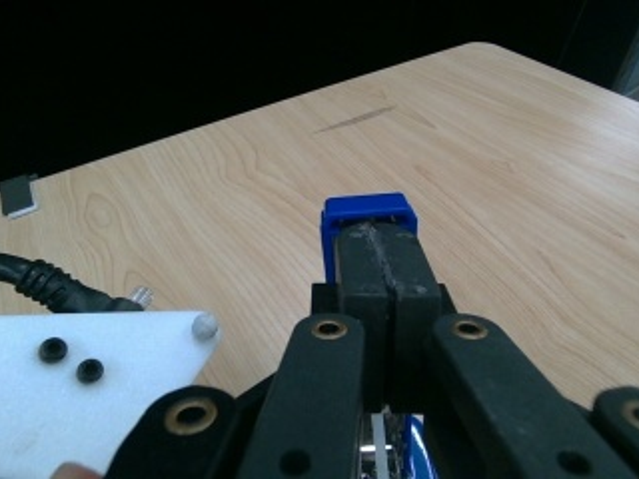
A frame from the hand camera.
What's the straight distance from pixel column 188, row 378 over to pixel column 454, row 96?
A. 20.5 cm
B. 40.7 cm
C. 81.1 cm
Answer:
B. 40.7 cm
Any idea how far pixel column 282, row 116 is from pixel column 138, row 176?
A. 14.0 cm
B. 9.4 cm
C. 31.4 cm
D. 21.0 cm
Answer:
A. 14.0 cm
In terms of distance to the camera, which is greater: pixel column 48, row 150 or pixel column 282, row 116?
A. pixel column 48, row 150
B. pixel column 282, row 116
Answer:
A. pixel column 48, row 150
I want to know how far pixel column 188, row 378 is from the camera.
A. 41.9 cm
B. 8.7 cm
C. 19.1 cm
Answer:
B. 8.7 cm
